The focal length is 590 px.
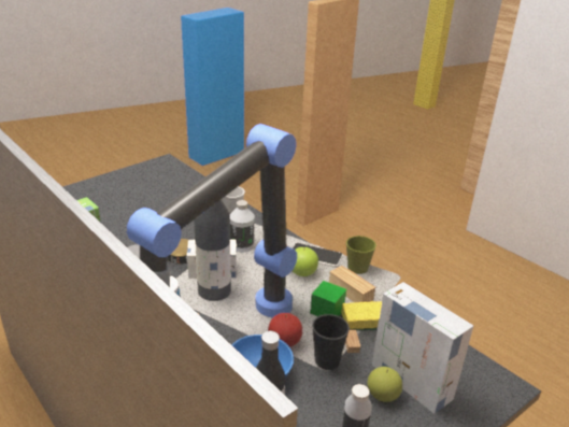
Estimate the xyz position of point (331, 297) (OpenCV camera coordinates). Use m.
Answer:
(0.112, 0.201, 1.414)

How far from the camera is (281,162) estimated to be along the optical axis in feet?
3.96

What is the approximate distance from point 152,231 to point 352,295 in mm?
635

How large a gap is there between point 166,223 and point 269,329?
16.23 inches

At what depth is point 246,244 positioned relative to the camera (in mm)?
1662

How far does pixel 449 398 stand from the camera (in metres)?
1.23

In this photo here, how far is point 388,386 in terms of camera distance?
1194 mm

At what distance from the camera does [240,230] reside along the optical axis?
1.63 metres

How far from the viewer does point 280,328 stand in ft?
4.30

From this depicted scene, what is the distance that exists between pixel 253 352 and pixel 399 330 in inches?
12.82

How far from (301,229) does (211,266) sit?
154.7 cm

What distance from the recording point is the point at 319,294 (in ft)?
4.67

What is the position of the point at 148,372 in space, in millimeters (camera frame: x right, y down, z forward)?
(-212, 250, 899)

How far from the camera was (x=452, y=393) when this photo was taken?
122.4 cm

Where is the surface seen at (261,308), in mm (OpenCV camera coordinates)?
(-55, 232, 1429)

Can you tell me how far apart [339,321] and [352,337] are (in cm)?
9.0

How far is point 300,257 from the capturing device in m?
1.54

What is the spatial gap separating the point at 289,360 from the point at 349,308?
0.772 feet
